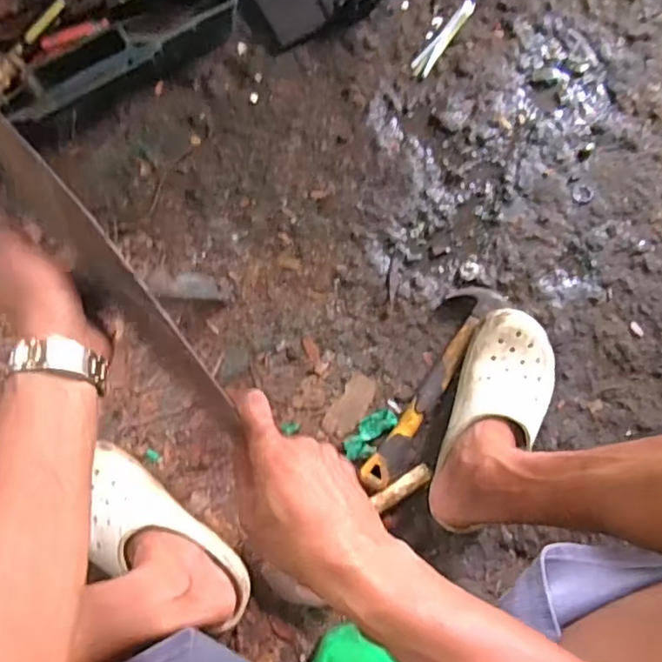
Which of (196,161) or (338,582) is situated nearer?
(338,582)

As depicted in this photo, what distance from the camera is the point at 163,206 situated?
0.775m

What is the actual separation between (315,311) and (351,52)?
359 millimetres

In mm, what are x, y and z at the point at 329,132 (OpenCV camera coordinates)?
(-2, -264, 784)

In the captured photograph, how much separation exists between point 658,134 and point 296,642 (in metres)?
0.781

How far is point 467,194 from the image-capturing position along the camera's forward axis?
771 mm

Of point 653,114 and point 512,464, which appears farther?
point 653,114

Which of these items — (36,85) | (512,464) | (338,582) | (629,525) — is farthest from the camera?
(36,85)

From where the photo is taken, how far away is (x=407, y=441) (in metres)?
0.712

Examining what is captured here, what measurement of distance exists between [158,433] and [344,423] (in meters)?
0.228

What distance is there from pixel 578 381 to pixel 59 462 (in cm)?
59.9

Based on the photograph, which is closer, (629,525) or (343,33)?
(629,525)

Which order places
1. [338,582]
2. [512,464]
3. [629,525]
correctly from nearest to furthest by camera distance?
[338,582] < [629,525] < [512,464]

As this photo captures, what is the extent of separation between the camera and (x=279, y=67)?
790mm

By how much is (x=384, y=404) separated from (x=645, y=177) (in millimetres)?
451

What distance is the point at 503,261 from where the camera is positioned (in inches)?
29.61

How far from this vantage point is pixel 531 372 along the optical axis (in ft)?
2.226

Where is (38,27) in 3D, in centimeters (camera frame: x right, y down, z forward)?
(-35.7, -37.1, 73.0)

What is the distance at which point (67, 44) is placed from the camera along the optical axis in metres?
0.742

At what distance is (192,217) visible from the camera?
77.1 centimetres

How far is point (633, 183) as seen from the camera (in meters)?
0.751

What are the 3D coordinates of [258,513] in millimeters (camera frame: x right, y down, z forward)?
(-45, 115, 375)

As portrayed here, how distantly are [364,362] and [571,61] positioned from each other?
1.635 ft
